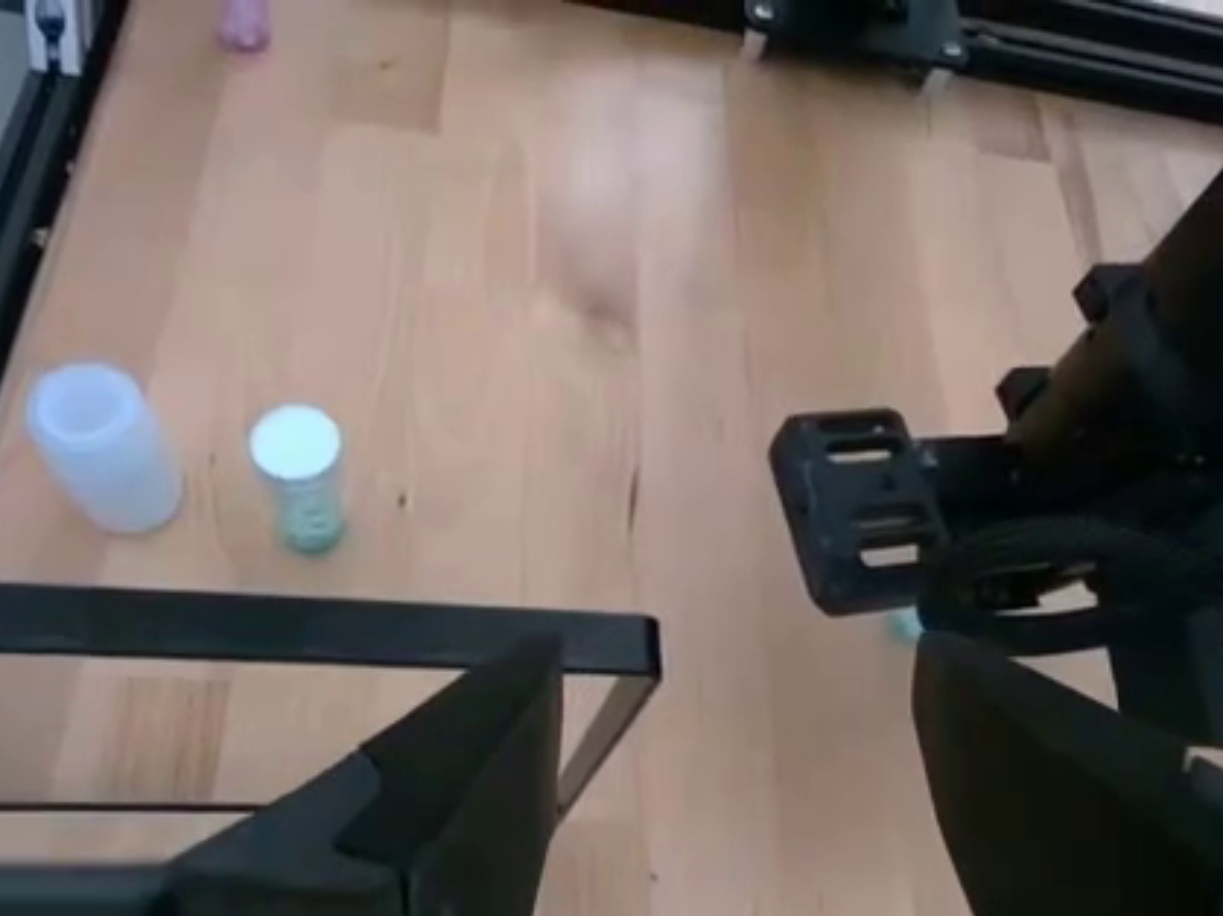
Give the depth of the white cap at [296, 441] relative to the camera.
=> Maybe 0.290m.
Quick check: the white cap at [296, 441] wider than 0.054m? Reply YES or NO.
=> NO
